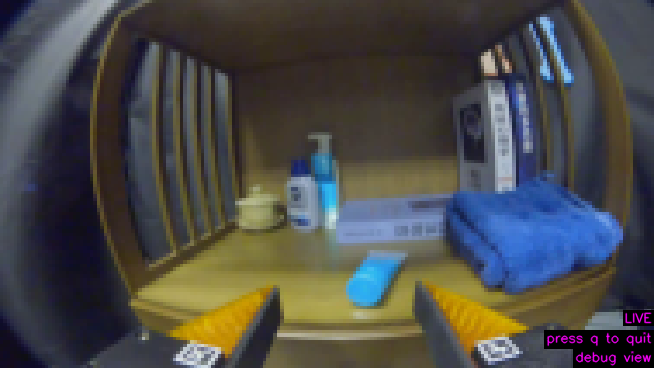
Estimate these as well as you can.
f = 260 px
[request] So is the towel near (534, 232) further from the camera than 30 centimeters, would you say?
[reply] nope
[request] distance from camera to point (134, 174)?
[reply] 55.1 centimeters
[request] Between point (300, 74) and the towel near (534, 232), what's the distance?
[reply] 49.6 centimeters
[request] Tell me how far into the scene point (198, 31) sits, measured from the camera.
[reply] 27.6 centimeters
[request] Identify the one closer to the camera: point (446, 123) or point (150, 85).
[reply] point (446, 123)
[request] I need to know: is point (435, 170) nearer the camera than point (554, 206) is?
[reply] nope
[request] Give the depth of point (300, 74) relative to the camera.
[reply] 48.5 centimeters
